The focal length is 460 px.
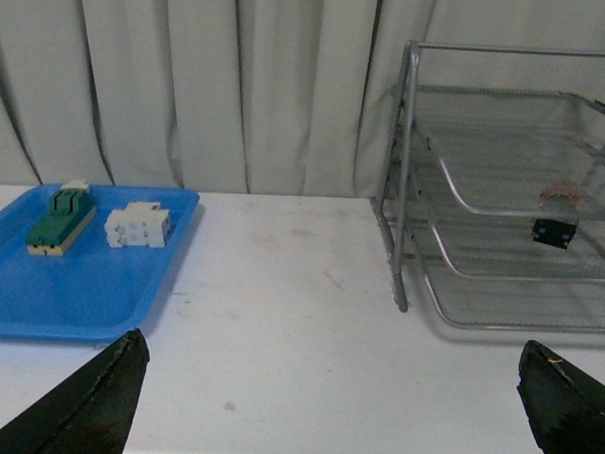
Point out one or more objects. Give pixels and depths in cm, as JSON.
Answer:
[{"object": "white terminal block", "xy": [138, 225], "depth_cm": 59.4}, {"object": "rack", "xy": [407, 188], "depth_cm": 52.5}, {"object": "green-and-cream block", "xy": [60, 220], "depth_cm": 60.2}]

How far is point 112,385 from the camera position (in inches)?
3.19

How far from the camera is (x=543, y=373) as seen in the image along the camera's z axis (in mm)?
92

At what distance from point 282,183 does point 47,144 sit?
37.2 centimetres

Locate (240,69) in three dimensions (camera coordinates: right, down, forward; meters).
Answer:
(-0.088, -0.221, 0.650)

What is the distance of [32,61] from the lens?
631 millimetres

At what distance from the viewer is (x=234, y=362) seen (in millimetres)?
437

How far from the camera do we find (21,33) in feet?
2.006

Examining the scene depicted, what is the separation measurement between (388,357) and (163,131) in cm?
46.4

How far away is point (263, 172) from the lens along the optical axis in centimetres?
73.5

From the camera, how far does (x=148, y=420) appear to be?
1.224ft

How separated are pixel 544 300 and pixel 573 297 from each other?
0.037 m

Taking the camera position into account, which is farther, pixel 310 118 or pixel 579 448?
pixel 310 118

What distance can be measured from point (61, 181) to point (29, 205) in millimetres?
86

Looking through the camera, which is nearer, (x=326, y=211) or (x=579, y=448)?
(x=579, y=448)

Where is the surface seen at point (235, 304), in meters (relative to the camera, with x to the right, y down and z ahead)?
(-0.076, 0.088, 0.514)

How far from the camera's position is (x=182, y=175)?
29.25 inches

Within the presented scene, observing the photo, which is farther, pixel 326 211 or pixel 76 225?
pixel 326 211
